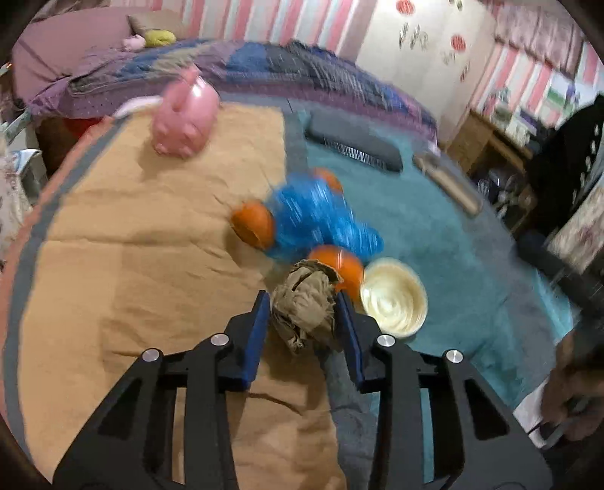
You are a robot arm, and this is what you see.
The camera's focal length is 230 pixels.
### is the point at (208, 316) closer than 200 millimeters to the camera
Yes.

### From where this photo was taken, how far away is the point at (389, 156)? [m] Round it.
It's about 0.31 meters away.

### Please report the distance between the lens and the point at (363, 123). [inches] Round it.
Somewhere near 15 inches.

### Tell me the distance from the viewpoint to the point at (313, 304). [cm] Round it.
Close to 11 centimeters.

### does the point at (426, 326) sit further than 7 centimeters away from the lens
Yes.

